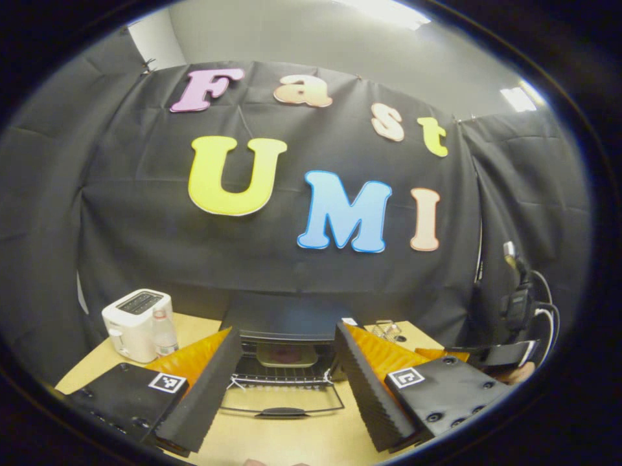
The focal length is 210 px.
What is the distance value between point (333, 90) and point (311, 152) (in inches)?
16.60

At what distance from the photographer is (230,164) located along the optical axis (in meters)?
0.69

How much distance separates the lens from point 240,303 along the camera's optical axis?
1.718 ft

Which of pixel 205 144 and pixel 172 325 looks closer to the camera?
pixel 172 325

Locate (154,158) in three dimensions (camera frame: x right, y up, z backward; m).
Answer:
(-0.588, 0.337, -0.583)

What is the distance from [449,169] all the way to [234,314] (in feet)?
4.21

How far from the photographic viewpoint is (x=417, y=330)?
0.74 m

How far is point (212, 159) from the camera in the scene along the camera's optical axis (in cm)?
65.3

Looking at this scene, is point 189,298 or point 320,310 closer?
point 320,310

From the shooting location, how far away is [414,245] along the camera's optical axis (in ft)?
2.84

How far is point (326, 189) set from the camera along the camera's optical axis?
2.473ft

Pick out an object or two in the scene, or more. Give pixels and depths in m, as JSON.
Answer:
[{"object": "open electric oven", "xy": [280, 353], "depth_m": 0.478}]

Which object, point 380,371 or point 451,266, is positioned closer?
point 380,371

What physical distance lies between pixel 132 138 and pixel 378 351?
103.3 cm

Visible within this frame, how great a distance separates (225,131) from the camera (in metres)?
0.67

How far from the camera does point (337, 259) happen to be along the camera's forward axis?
2.567 feet

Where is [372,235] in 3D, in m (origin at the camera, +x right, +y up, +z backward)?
(0.250, -0.012, -0.810)

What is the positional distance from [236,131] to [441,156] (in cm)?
105.2
